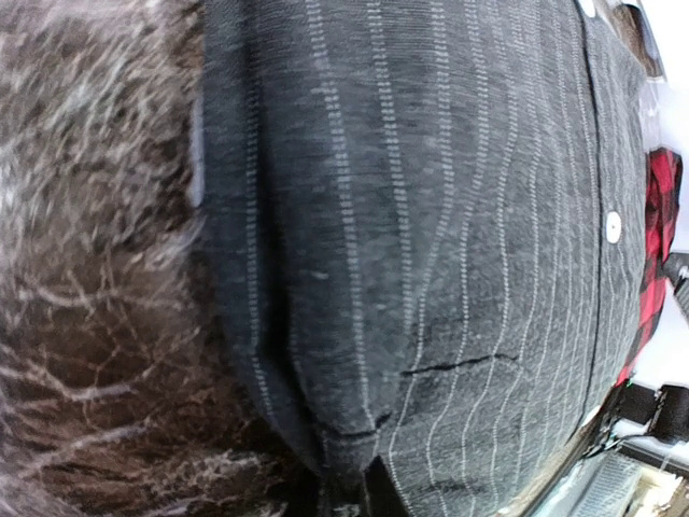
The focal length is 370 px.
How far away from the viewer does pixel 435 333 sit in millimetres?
84

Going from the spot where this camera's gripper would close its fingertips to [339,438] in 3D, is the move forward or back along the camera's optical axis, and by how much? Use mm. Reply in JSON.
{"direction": "back", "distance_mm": 20}

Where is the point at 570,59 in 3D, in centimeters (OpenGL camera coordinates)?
(8.2, 7.0, -9.8)

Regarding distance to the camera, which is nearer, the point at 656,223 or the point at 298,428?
the point at 298,428

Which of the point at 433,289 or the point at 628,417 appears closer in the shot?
the point at 433,289

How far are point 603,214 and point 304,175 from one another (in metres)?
0.12

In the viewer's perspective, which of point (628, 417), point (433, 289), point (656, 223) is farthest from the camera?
point (628, 417)

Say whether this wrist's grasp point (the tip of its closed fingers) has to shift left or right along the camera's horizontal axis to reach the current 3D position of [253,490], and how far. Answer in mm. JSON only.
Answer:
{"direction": "left", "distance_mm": 24}

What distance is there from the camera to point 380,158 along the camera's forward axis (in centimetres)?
6.7

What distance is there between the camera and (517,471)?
124mm

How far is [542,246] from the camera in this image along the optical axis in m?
0.10

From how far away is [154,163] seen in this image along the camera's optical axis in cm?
5.9

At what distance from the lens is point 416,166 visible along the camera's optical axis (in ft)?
0.23

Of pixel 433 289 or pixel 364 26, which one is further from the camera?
pixel 433 289

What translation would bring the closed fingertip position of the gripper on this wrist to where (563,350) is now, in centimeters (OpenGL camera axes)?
(8.1, 2.1, -2.3)

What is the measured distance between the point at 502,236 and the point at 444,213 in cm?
2.2

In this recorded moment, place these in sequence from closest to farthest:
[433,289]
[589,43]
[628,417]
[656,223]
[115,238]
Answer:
[115,238] < [433,289] < [589,43] < [656,223] < [628,417]

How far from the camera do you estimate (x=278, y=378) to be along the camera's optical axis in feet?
0.23

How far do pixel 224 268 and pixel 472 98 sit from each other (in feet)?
0.22

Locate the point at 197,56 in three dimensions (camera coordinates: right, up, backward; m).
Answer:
(-0.026, 0.038, -0.059)

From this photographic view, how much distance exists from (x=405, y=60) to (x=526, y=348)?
0.09 m

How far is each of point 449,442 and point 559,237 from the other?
0.07 meters

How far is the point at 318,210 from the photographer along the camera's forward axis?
0.212ft

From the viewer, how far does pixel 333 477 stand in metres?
0.07

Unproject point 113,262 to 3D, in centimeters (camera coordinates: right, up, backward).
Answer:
(-3.9, 0.0, -5.8)

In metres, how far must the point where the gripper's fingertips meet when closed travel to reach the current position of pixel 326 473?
0.02
